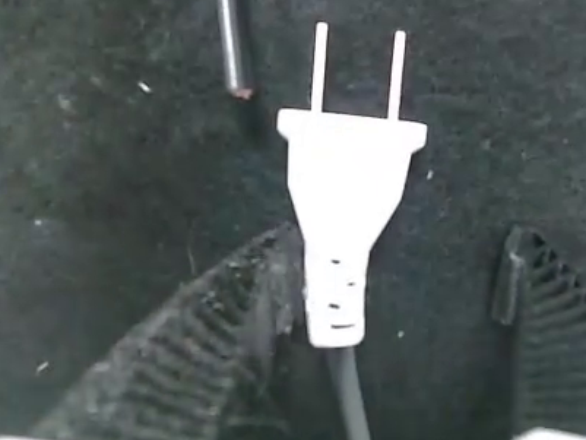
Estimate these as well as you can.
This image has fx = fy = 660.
depth separation the point at <360, 151> to the point at <149, 298>:
2.2 centimetres.
the point at <233, 348> → the white two-prong plug @ <342, 186> length:
3.2 centimetres.
camera depth of the white two-prong plug @ <342, 186>:
11.1 centimetres.
which farther the point at <417, 278> or the point at <233, 348>:
The point at <417, 278>.
depth to the point at <320, 316>:
12.0 centimetres.
measured distance the point at <417, 278> to the point at <360, 151>:
2.9 centimetres.
distance camera to the point at <195, 16>:
11.3 centimetres.
